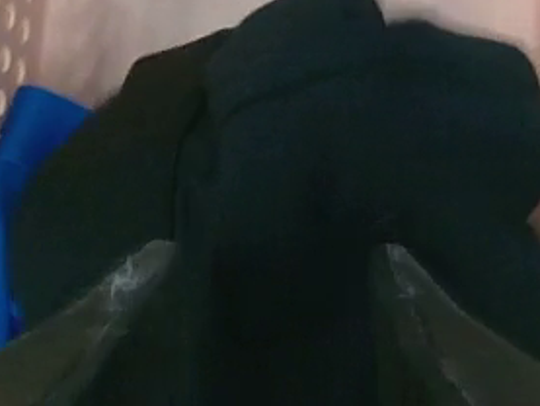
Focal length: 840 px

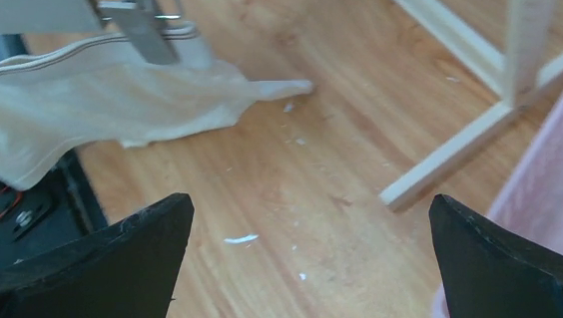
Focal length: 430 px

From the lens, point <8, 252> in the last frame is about 52 centimeters away.
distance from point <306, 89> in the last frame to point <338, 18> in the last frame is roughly 9 centimeters
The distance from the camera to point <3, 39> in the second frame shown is 69 centimeters.
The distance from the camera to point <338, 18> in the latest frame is 45 centimeters.
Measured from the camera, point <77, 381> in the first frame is 9 centimeters away.
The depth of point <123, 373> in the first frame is 10 centimeters.
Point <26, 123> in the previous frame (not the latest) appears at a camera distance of 27 centimeters.
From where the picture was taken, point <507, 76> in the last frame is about 28 centimeters away.
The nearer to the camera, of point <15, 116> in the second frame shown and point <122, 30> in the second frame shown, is point <122, 30> in the second frame shown.
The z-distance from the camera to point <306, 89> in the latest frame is 43 centimeters.
